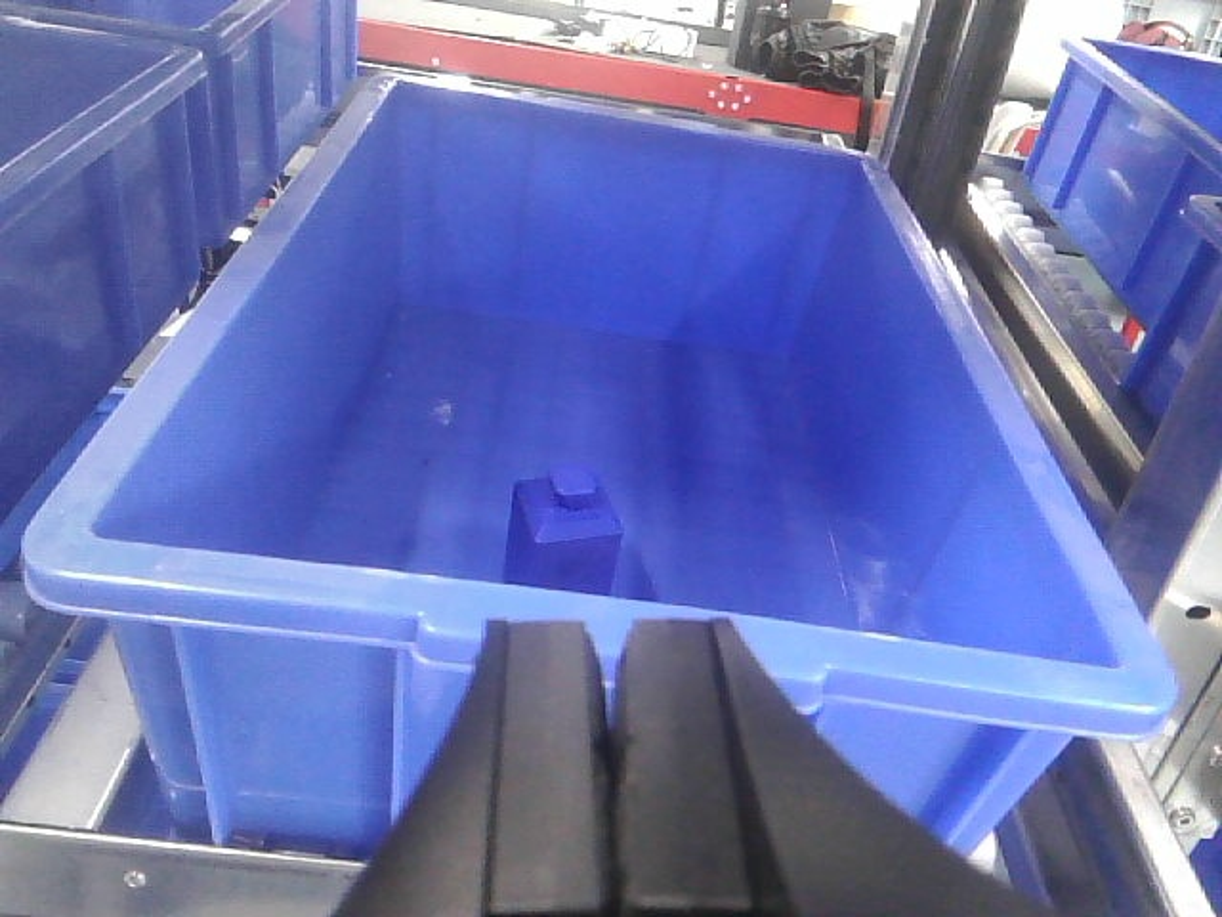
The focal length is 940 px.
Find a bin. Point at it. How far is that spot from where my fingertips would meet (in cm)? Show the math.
Where the fingertips would meet: at (613, 659), depth ≈ 12.0 cm
Bin: at (249, 574), depth ≈ 28.0 cm
Ahead = object depth − fingertip depth = 28.0 − 12.0 = 16.0 cm
Right of the fingertips ≈ -10.8 cm
Down from the fingertips ≈ 1.4 cm
Distance = √(ahead² + right² + down²) = √(16.0² + (-10.8)² + 1.4²) = 19.4 cm
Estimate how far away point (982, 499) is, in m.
0.41
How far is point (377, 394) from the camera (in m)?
0.62
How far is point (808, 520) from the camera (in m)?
0.59
